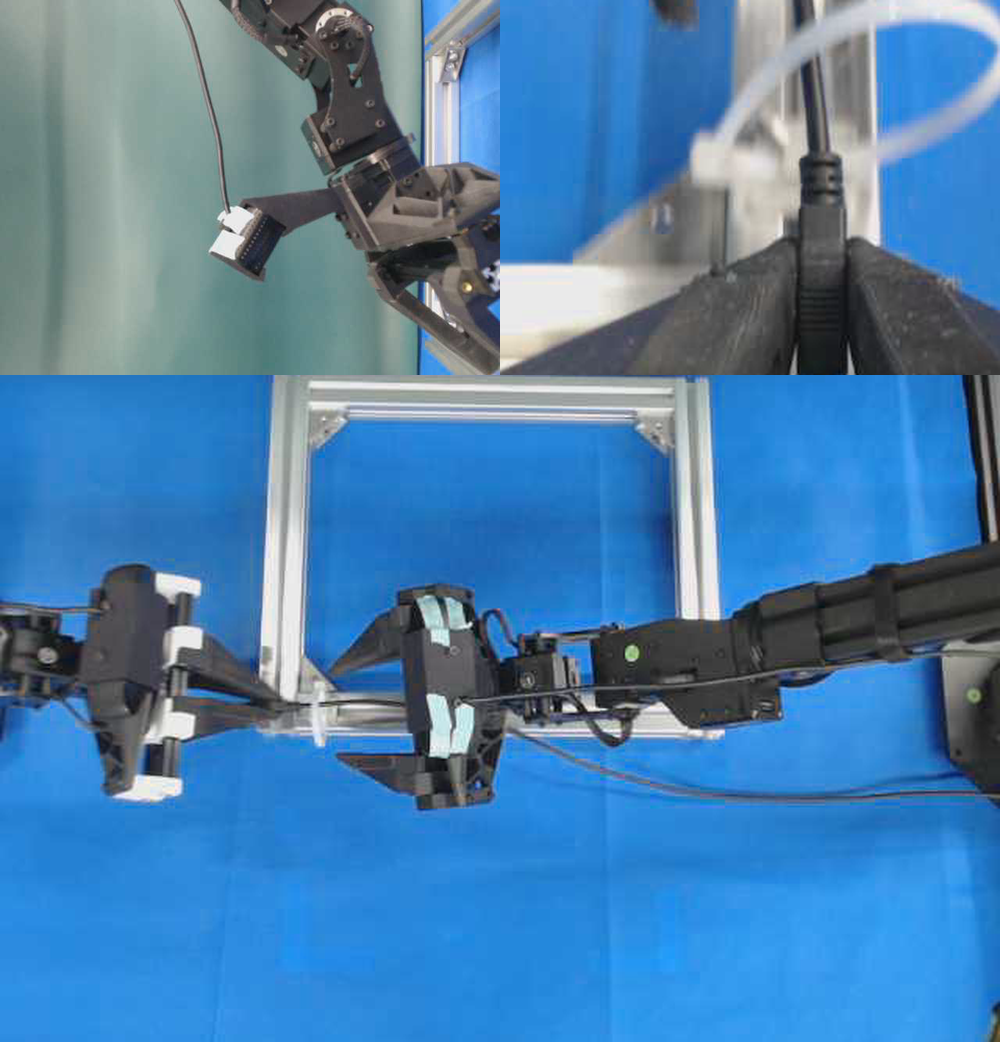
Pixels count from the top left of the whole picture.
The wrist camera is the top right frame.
what is distance of the spot at (761, 79) to the camera
Give it in millimeters. No need to be exact. Leave out the unit.

172

How much more remote from the camera is the spot at (538, 120) than the spot at (879, 263), in millimeters? No need to be exact. Leave out the unit.

97

What's the straight distance from the spot at (879, 263) over to the spot at (926, 179), in millimeters? No need to be exact. Leave out the unit.

93

Estimate depth: the spot at (926, 179). Give it in millimeters. No need to be exact. Leave out the unit.

224

The spot at (825, 307) — depth, in millimeters? No need to be exact. Leave out the unit.

149

